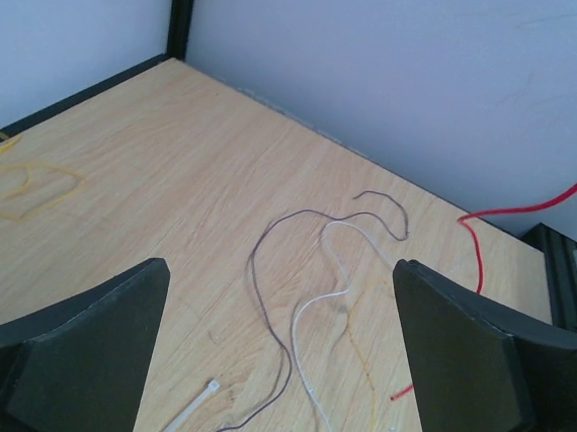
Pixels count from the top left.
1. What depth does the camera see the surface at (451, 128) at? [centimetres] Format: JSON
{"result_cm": 65.4}
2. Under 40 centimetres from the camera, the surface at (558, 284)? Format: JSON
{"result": false}
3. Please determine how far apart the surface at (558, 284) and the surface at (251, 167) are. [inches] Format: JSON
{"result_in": 19.1}
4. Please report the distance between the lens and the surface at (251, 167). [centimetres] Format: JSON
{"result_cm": 55.5}
